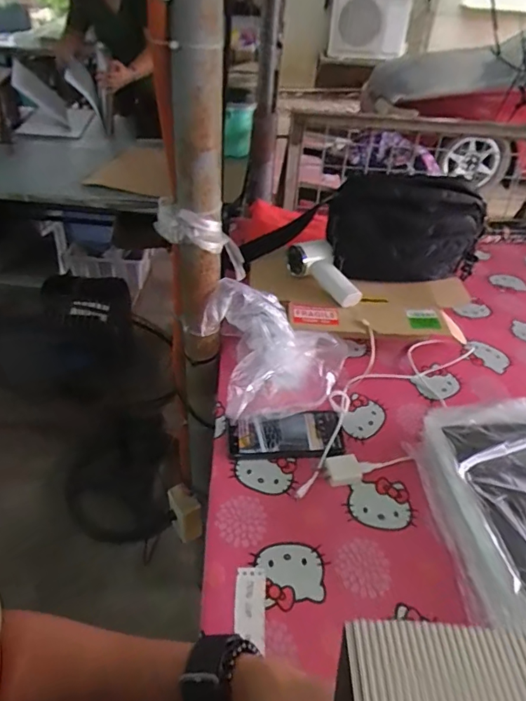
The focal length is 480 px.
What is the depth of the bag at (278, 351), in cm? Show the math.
Endpoints: (201, 334), (332, 335)
Actual span ≈ 19.8 cm
Apparent span = √((332 - 201)² + (335 - 334)²) = 131 px
Depth = focal length · actual span / apparent span = 480 · 19.8 / 131 = 72.5 cm
